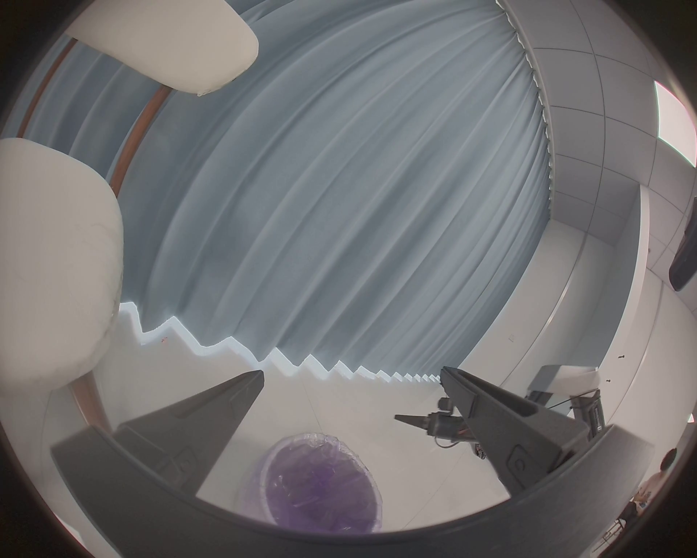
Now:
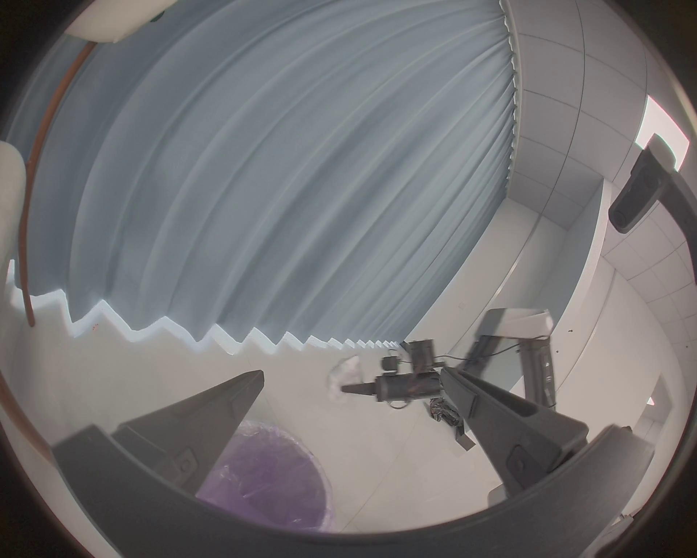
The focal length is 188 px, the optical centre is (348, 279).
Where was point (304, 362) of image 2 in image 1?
[354, 390]
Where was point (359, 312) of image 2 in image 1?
[408, 344]
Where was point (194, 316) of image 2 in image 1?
[258, 339]
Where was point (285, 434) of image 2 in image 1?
[344, 449]
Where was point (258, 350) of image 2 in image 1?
[311, 374]
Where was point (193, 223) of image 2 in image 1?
[267, 258]
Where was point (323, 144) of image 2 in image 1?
[380, 192]
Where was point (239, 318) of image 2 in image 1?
[297, 344]
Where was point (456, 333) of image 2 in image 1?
[507, 367]
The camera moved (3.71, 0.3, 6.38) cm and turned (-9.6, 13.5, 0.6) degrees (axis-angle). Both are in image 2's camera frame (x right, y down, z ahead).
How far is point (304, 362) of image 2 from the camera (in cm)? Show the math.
Match in image 1: (354, 390)
Lens distortion: too large to triangulate
Depth by eye ≈ 89.8 cm
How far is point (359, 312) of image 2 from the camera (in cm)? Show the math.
Match in image 1: (408, 344)
Lens distortion: small
Corrected for the turn = (408, 344) rotated by (9.6, -13.5, -0.6) degrees = (361, 308)
Disparity in y = 308 - 312 = -4 px, too small to triangulate
Depth by eye ≈ 122.9 cm
